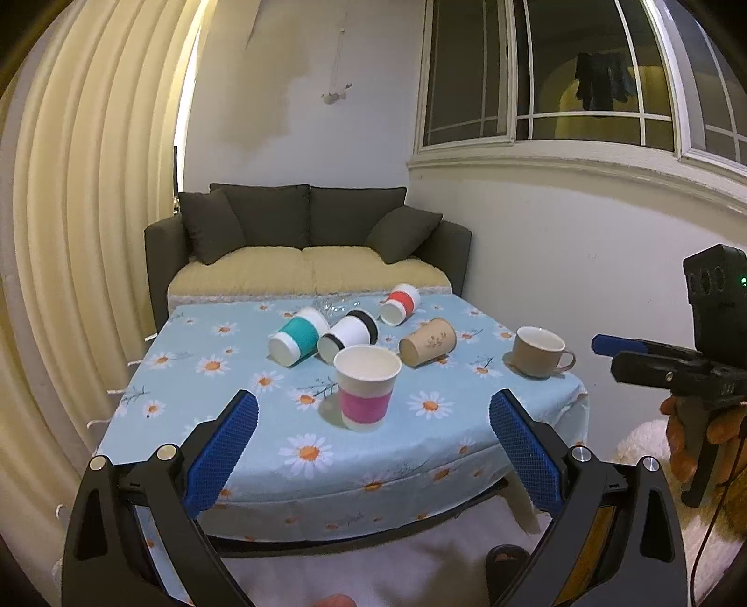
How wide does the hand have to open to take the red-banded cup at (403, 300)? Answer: Probably around 0.065 m.
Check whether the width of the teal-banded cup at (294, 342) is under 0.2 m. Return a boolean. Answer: True
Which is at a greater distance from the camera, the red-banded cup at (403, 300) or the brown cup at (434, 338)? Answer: The red-banded cup is the farther one.
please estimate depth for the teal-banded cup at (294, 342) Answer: Looks like 0.435 m.
